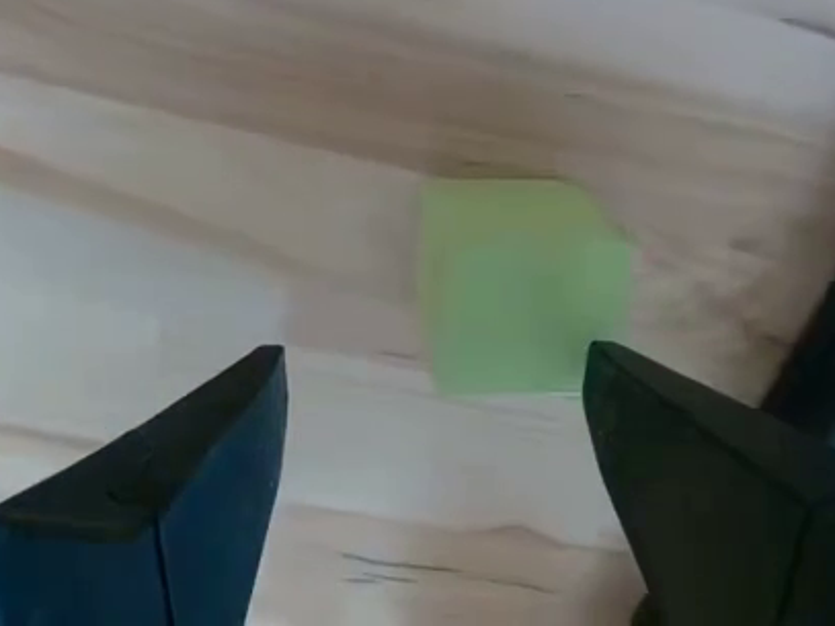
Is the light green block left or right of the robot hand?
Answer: right
